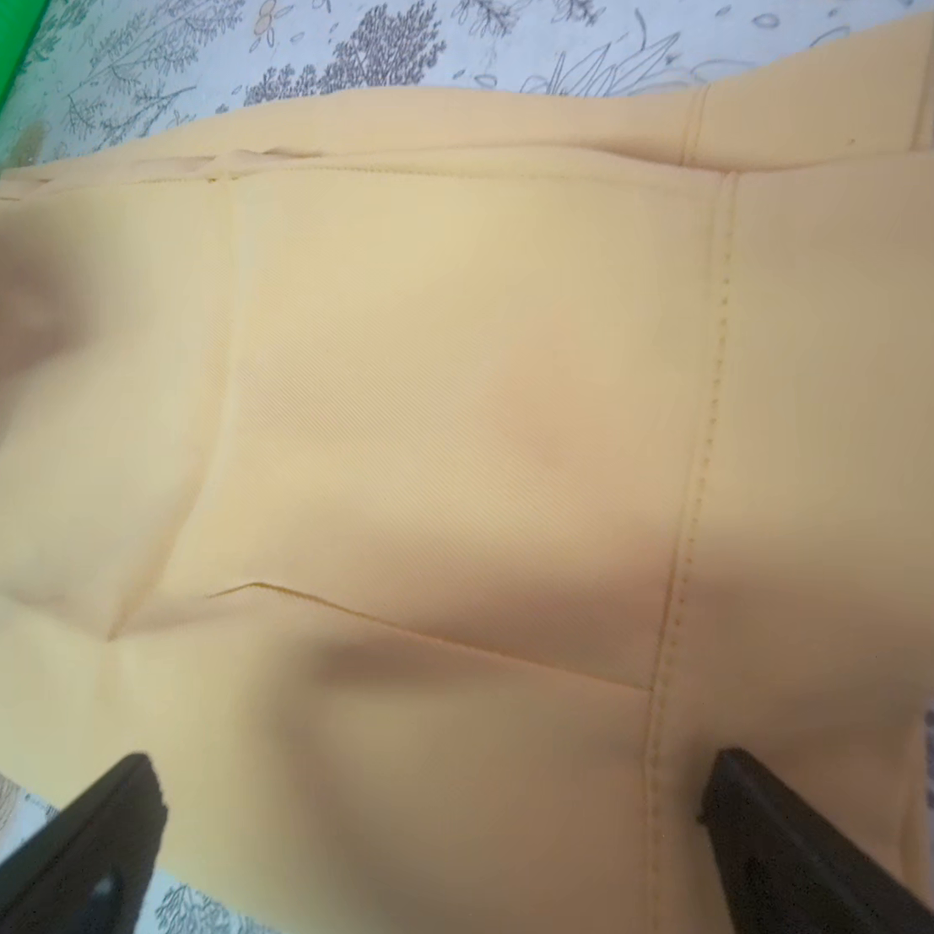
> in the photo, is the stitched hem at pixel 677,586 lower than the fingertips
No.
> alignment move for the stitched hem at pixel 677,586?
Move 45 mm to the right and 21 mm up.
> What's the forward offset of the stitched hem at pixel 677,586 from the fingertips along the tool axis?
Still 25 mm.
